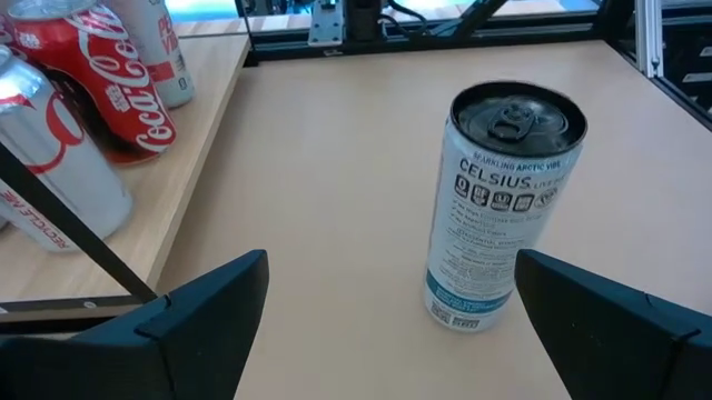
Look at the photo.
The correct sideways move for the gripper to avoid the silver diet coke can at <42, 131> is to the right.
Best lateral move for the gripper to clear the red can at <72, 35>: right.
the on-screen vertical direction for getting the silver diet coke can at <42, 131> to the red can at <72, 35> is up
